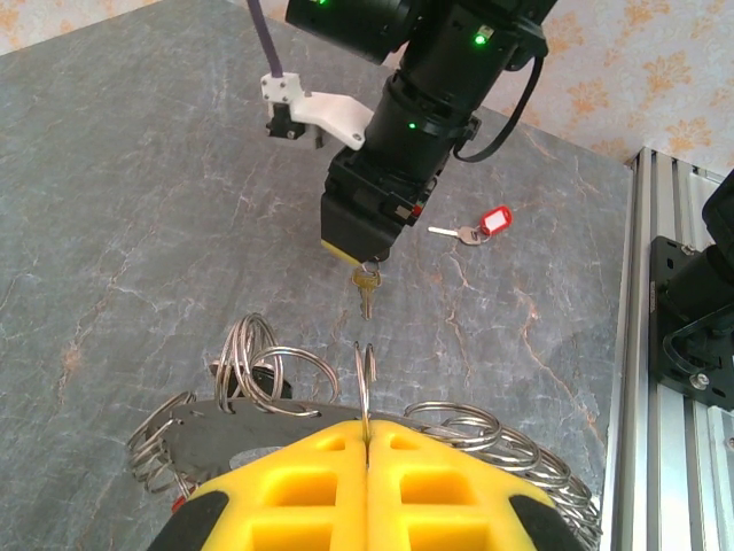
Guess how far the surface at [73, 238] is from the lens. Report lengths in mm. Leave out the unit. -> 358
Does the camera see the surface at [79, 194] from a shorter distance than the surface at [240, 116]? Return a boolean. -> true
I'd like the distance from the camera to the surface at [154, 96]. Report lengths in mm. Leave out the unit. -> 500
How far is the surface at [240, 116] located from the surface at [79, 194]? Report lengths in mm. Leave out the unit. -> 194
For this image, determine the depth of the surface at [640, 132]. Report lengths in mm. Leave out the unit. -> 636
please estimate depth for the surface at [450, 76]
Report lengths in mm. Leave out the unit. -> 248
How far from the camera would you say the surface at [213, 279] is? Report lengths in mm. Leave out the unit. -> 359
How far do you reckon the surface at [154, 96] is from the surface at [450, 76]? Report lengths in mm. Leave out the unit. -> 388
